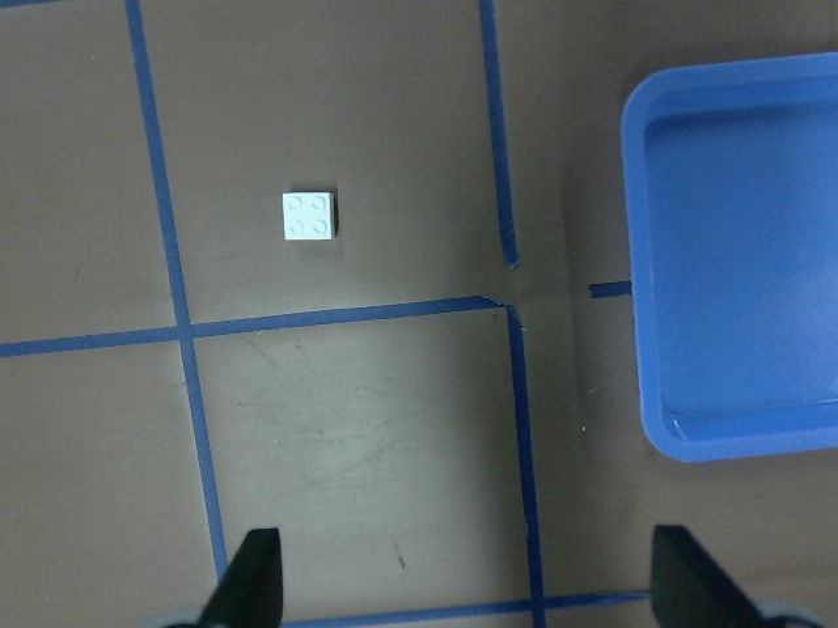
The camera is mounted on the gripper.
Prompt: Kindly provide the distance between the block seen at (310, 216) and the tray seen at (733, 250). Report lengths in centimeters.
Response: 32.1 centimeters

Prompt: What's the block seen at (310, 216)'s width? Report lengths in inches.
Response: 1.6 inches

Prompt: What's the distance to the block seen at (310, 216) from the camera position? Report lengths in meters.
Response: 0.463 meters

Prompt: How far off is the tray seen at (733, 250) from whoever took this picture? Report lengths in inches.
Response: 18.0 inches

